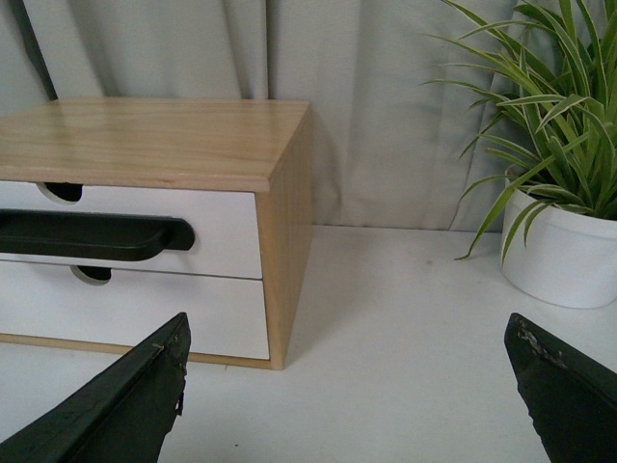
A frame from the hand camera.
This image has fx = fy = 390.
Q1. depth of point (518, 113)
Measure in centimetres. No need to be exact.
A1. 44 cm.

Q2. In this picture, how far from the camera is point (338, 62)? Measure in centimetres. No need to be exact.
A2. 48 cm.

Q3. So how far away from us is point (122, 94) in this picture? Measure in centimetres. No need to be exact.
A3. 53 cm.

